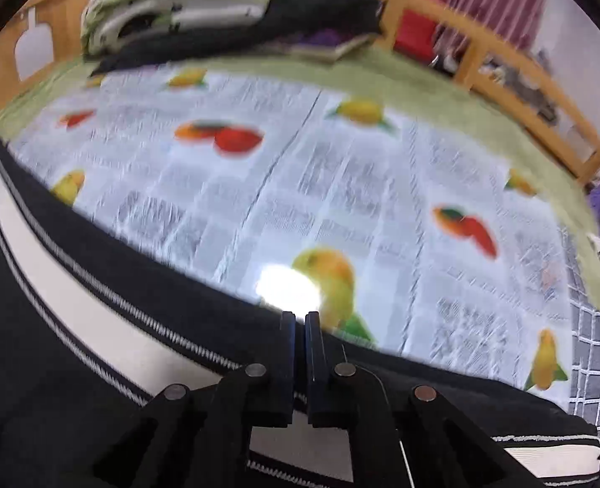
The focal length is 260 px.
Prompt: depth of the spot at pixel x=97, y=210
Options: 6.1in | 2.8in
Response: 6.1in

Prompt: depth from camera for the spot at pixel x=267, y=164
Options: 14.3in | 8.0in
Response: 8.0in

Prompt: How far off is the spot at pixel x=412, y=82 from whoever took this picture?
Options: 18.9in | 35.7in
Response: 18.9in

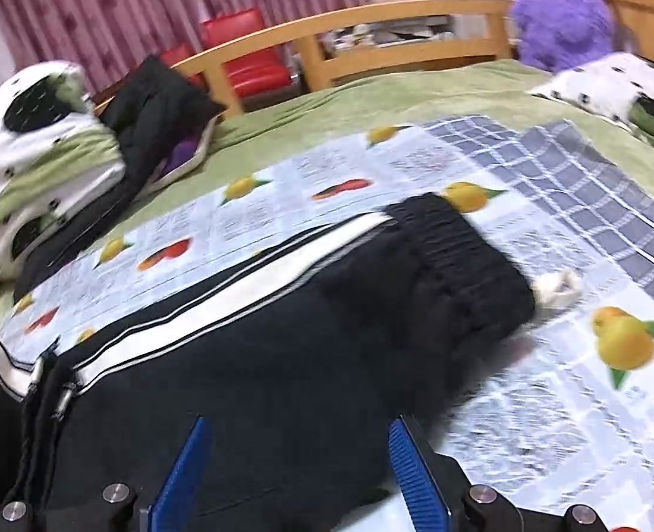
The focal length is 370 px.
Prompt: depth of the spot at pixel x=3, y=206
Options: 21.8in | 42.0in
Response: 21.8in

Prompt: depth from camera for the spot at pixel x=299, y=288
Options: 11.6in | 20.0in
Response: 11.6in

Prompt: How far off is the spot at pixel x=361, y=262 from whoever took this picture?
Options: 18.8in | 10.6in
Response: 10.6in

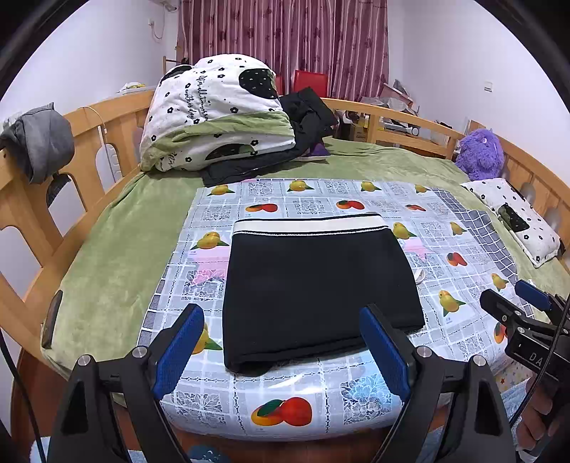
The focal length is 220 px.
Prompt: depth of the spot at pixel x=326, y=230
Options: 16.9in | 33.4in | 66.1in | 8.5in
Response: 16.9in

Prompt: depth from camera for the spot at pixel x=123, y=255
Options: 9.2in | 32.4in | 17.3in
Response: 17.3in

Prompt: How far off is the spot at pixel x=268, y=221 from whoever took this picture?
Options: 34.4in | 9.3in | 66.0in | 17.9in
Response: 17.9in

